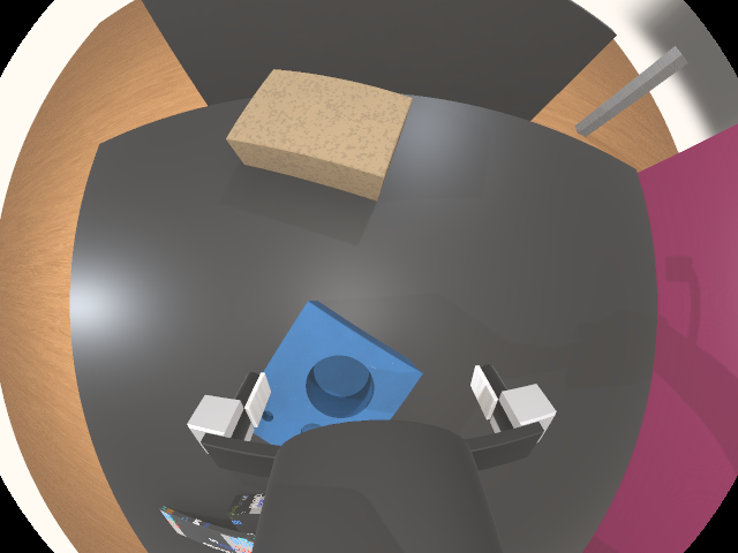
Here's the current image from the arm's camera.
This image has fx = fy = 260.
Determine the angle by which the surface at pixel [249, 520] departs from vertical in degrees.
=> around 89 degrees
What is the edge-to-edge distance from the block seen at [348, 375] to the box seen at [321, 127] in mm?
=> around 84 mm
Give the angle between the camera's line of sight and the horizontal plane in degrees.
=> around 83 degrees
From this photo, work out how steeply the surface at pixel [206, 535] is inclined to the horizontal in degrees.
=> around 12 degrees
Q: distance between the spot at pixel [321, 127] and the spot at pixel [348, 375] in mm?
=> around 170 mm
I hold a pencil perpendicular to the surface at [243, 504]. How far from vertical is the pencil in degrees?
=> around 90 degrees
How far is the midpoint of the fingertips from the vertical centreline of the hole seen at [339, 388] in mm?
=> around 18 mm
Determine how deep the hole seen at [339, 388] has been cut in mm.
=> around 36 mm
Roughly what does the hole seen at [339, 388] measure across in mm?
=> around 39 mm
